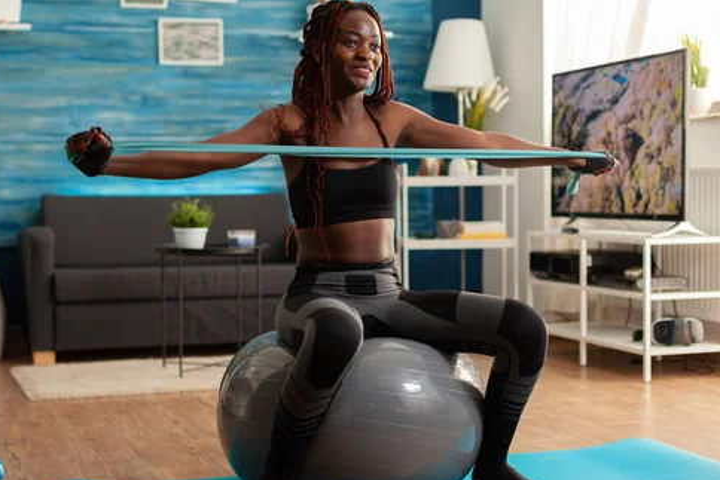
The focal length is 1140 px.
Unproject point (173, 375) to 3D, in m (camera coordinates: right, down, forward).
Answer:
(-0.78, 0.57, 4.75)

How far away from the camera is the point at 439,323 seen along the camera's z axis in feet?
8.51

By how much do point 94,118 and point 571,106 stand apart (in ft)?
8.15

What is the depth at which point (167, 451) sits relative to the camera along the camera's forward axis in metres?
3.32

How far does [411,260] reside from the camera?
6644mm

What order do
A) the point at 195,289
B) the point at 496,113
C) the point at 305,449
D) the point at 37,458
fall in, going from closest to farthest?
the point at 305,449
the point at 37,458
the point at 195,289
the point at 496,113

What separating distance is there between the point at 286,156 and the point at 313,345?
1.65 feet

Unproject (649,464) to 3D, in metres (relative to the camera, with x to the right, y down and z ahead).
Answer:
(0.76, 0.59, 3.02)

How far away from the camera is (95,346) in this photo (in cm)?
524

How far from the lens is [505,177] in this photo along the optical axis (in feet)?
18.8

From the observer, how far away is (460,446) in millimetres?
2551

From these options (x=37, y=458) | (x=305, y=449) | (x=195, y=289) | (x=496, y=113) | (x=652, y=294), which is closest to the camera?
(x=305, y=449)

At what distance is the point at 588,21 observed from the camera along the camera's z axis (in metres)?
5.61

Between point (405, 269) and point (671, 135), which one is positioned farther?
point (405, 269)

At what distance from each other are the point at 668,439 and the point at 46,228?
314 cm

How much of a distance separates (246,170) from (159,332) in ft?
4.20

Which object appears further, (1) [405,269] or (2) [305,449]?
(1) [405,269]

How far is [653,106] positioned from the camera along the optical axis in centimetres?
467

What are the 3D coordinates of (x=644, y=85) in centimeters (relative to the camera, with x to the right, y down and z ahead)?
(117, -64, 472)

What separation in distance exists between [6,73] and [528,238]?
278 cm

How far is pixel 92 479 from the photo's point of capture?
2972mm

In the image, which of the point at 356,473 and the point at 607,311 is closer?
the point at 356,473

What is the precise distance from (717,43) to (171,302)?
108 inches
